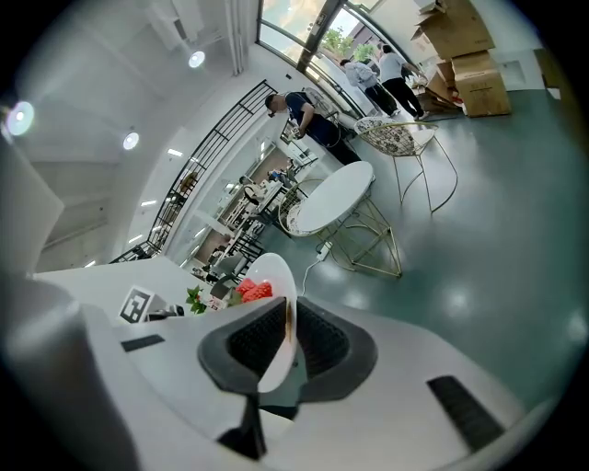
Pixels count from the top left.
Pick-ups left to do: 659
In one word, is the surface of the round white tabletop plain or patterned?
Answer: Plain
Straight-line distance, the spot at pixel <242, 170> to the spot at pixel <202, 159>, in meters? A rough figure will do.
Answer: 1.5 metres.
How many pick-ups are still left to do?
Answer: 659 pick-ups
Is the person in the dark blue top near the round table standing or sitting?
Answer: The person is standing.
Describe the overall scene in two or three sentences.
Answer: A wide fisheye view shows a bright indoor space with a smooth greenish-grey floor, a round white table and chairs with thin gold-coloured legs. Several people are standing near large glass windows or doors, with cardboard boxes close by. In the foreground, dark gripper jaws are at a white dish near some red objects.
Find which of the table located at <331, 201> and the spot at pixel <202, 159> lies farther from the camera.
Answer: The spot at pixel <202, 159>.
